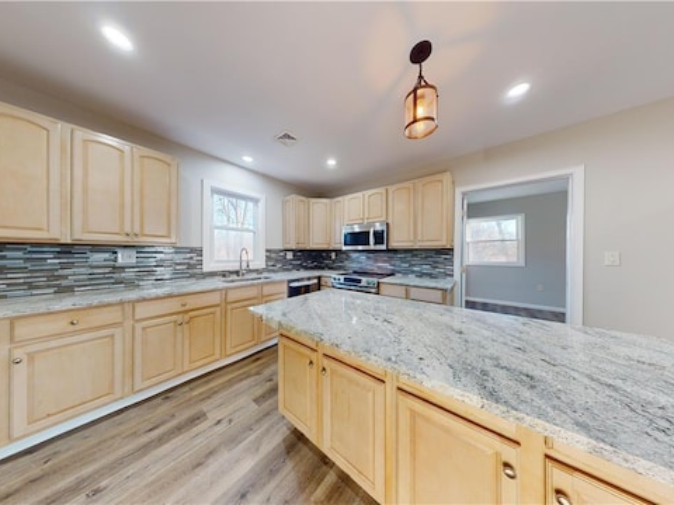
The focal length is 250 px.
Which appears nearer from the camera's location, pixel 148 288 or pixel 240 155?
pixel 148 288

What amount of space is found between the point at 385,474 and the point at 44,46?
2906 mm

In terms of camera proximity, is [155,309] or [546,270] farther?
[546,270]

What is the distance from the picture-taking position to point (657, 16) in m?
1.34

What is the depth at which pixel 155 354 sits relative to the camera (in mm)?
2046

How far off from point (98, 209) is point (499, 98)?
10.6 feet

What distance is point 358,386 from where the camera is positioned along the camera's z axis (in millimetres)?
1165

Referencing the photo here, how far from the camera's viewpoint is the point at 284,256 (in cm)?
405

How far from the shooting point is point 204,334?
239 centimetres

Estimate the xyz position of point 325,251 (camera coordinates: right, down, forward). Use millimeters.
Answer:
(-238, -17, 4663)

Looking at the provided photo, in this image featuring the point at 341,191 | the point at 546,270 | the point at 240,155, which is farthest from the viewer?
the point at 546,270

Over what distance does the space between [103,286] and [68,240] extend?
1.83ft

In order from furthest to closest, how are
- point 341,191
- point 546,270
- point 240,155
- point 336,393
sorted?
1. point 546,270
2. point 341,191
3. point 240,155
4. point 336,393

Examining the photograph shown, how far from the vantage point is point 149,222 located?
224 centimetres

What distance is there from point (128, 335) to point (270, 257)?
209 cm

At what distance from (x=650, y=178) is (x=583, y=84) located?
1028 millimetres

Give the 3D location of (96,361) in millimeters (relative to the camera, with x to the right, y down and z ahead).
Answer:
(-1709, 768, 1748)

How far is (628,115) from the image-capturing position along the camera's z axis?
7.26ft

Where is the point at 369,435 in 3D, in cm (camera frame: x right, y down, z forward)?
(14, 81, 113)

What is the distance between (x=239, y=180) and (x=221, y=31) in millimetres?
2100

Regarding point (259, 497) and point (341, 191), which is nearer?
point (259, 497)

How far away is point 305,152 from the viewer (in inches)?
117

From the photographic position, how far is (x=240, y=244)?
3473 mm
